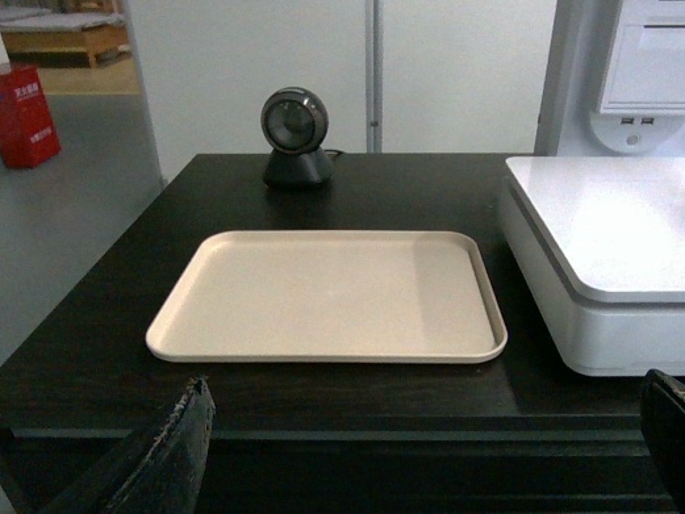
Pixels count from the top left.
**Question:** is the spot at 179,430 more distant from the lens than the spot at 541,451
Return JSON.
**Answer:** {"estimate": false}

**Question:** I want to know how far the spot at 245,464 is from the camera. [mm] No need to be exact. Return JSON.
**Answer:** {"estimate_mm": 401}

**Question:** What's the distance from my viewpoint to the spot at 626,329? [mm] No need to be exact. Return JSON.
**Answer:** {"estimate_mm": 354}

**Question:** Please compute the straight-line distance between the spot at 179,430 and the spot at 455,513. [mm] No need to be exact. Return JSON.
**Answer:** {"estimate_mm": 383}

**Question:** How far is the spot at 54,388 from me, looking through this camera? [mm] No need to be exact. Return JSON.
**Answer:** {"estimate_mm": 420}

**Question:** What's the z-distance of the spot at 49,391 from the camera? [mm] No need to be exact. Return JSON.
**Answer:** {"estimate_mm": 417}

